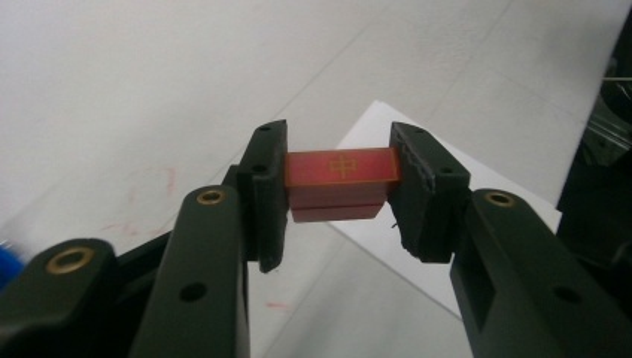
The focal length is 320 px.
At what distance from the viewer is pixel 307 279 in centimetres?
18.8

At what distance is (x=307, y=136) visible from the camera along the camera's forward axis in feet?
0.762

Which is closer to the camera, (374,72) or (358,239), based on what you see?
(358,239)

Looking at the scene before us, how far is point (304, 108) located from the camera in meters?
0.243

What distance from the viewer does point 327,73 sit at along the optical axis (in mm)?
260

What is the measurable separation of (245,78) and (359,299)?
0.180 m

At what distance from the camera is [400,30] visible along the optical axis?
0.292 meters

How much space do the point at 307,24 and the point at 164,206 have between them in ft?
0.637

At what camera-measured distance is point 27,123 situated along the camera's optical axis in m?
0.215

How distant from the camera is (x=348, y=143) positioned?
0.762 ft

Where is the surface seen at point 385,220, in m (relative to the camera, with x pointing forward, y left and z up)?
(0.210, -0.045, -0.026)

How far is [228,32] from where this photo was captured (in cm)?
27.1

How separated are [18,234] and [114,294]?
0.180m

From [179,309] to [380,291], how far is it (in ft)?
0.520

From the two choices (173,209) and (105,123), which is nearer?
(173,209)

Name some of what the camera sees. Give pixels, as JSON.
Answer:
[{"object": "small red block", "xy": [342, 172]}]

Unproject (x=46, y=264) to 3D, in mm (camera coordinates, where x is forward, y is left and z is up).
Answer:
(57, 48, -15)

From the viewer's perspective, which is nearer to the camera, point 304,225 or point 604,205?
point 304,225
